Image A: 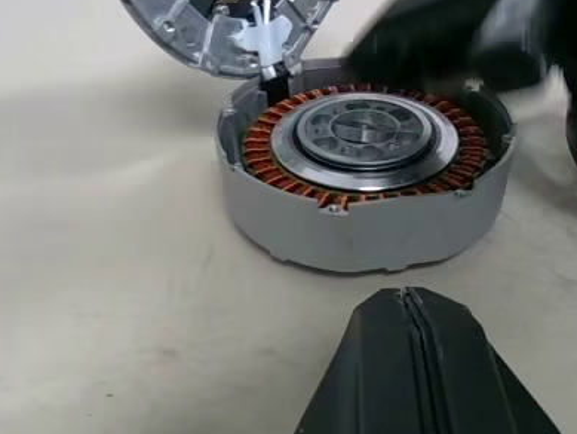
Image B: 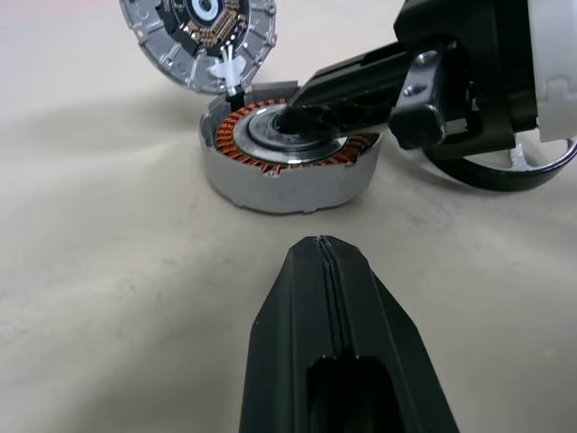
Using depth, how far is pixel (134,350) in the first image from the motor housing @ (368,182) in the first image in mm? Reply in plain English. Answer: A straight line from pixel (134,350) in the first image to the motor housing @ (368,182) in the first image would be 78 millimeters long.
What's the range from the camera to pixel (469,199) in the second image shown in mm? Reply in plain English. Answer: Pixel (469,199) in the second image shown lies at roughly 178 millimeters from the camera.
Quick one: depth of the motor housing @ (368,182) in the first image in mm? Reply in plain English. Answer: From the lens, the motor housing @ (368,182) in the first image is about 166 millimeters away.
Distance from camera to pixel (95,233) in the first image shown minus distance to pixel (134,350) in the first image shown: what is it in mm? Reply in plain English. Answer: Along the depth axis, pixel (95,233) in the first image shown lies beyond pixel (134,350) in the first image shown by 39 millimeters.
